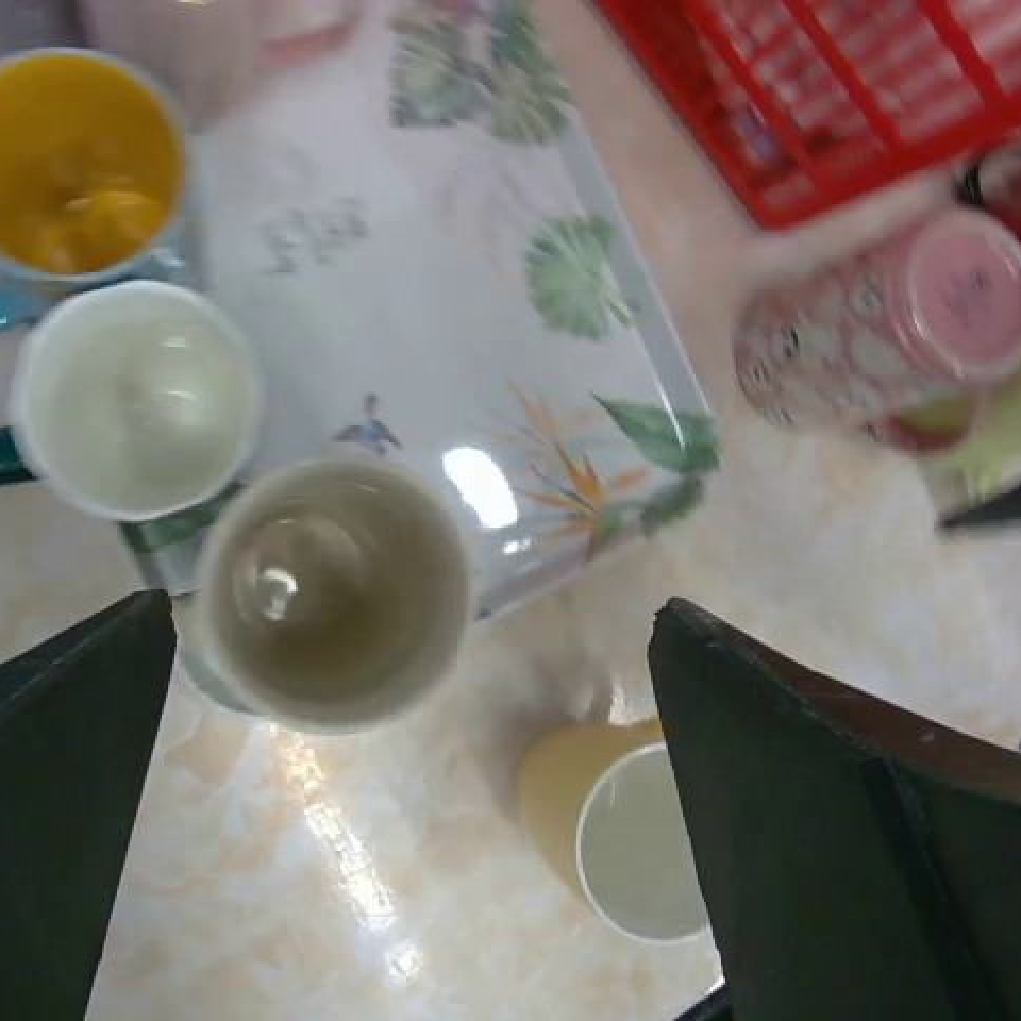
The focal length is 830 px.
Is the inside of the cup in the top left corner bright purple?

No, the inside of that cup is yellow-orange.

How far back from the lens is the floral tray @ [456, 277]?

438 millimetres

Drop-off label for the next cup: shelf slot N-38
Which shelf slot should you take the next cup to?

The next cup should go to shelf slot N-38.

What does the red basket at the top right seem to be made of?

It seems to be made of plastic.

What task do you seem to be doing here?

Picking up or arranging cups

